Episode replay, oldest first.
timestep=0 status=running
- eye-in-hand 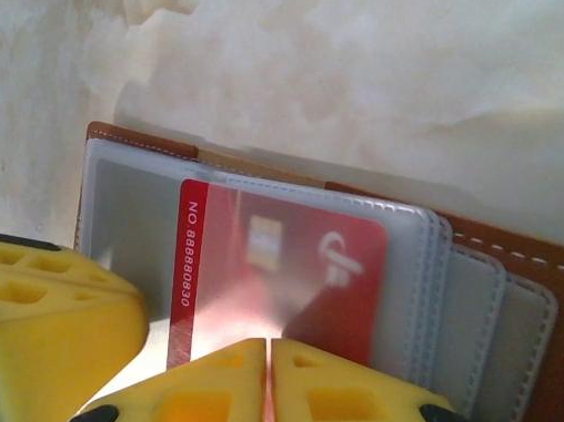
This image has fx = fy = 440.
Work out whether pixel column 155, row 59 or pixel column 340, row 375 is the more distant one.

Pixel column 155, row 59.

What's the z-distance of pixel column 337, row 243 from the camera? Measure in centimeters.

Roughly 8.5 cm.

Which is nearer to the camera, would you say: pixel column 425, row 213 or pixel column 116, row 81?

Pixel column 425, row 213.

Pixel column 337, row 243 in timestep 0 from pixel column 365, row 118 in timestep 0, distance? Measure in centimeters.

Roughly 2.6 cm.

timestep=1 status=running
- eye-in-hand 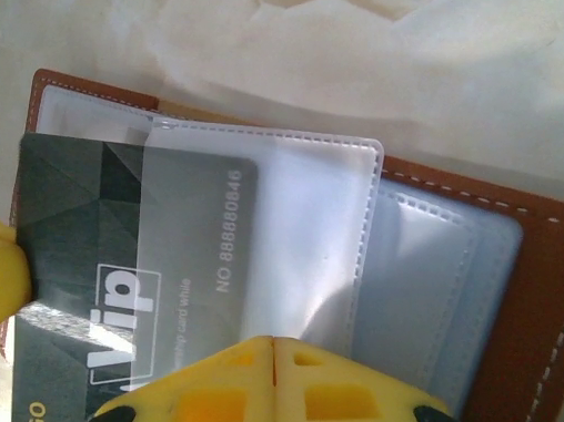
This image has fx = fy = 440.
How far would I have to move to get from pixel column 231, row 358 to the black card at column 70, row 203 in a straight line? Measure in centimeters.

Roughly 5.0 cm.

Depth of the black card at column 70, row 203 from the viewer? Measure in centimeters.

Roughly 9.6 cm.

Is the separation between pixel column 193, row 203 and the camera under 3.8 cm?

No.

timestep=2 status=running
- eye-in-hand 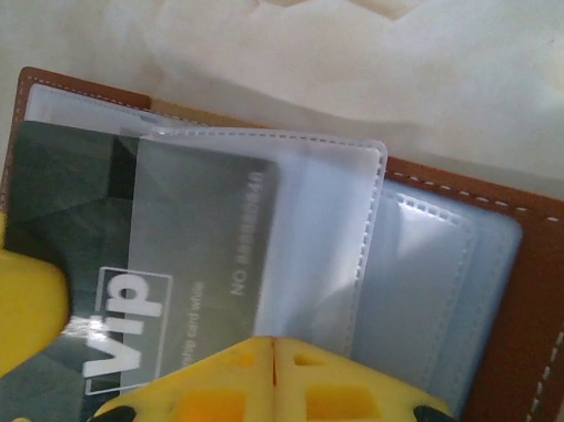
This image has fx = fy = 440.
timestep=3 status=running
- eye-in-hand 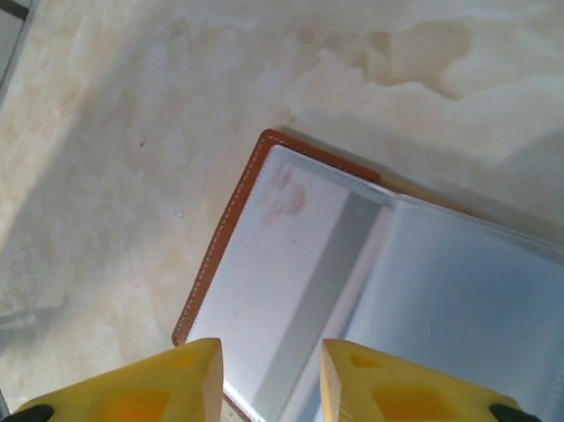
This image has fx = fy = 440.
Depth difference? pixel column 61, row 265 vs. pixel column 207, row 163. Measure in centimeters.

Roughly 6.3 cm.

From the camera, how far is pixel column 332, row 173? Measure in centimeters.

Roughly 15.7 cm.

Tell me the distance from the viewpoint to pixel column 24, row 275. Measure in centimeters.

Roughly 29.9 cm.

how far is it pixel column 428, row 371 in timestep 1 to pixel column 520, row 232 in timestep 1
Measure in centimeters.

Roughly 3.0 cm.

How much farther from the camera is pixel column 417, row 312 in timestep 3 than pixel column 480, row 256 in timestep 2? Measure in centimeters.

5.5 cm.

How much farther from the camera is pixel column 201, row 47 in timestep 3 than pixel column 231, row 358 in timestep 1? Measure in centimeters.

14.8 cm.

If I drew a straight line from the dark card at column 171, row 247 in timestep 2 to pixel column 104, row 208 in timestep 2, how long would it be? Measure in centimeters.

Roughly 1.6 cm.

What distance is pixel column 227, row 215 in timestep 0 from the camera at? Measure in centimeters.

Roughly 10.1 cm.

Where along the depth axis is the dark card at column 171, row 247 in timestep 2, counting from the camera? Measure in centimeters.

Roughly 9.0 cm.

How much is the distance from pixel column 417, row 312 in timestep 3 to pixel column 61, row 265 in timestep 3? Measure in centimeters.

Roughly 23.0 cm.

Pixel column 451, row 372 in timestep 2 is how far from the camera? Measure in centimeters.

Roughly 8.0 cm.

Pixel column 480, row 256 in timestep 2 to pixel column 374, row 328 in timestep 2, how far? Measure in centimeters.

Roughly 2.5 cm.

